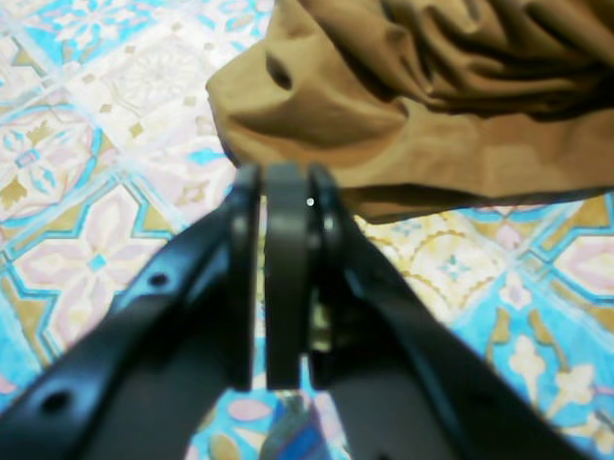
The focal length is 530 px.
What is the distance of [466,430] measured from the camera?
6.0 cm

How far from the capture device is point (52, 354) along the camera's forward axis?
22.4 centimetres

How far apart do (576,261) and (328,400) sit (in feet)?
0.397

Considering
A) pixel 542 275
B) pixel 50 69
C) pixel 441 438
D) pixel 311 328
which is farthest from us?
pixel 50 69

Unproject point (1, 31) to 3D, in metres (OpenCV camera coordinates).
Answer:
(-0.221, -0.144, 0.370)

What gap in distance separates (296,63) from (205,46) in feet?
0.303

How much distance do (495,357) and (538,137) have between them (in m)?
0.115

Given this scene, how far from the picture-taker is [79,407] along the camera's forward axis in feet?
0.197

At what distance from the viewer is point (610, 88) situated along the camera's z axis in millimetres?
261

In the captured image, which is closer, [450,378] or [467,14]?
[450,378]

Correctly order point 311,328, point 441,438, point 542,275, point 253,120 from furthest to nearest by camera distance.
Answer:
point 253,120 → point 542,275 → point 311,328 → point 441,438

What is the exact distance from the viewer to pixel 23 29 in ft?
1.207

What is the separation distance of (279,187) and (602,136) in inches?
8.37

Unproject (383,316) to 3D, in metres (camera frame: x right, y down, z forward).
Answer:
(0.011, 0.013, 0.077)

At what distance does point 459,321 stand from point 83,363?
0.586ft

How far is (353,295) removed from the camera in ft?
0.279

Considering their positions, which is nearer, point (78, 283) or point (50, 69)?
point (78, 283)

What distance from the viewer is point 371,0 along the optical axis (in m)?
0.290

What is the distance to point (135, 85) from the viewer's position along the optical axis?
1.043 feet

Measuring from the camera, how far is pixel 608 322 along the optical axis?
0.213 metres

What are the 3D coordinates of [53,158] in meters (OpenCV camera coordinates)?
(-0.143, -0.041, 0.291)

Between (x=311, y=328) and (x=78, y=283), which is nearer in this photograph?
(x=311, y=328)

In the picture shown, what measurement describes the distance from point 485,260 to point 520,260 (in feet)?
0.048
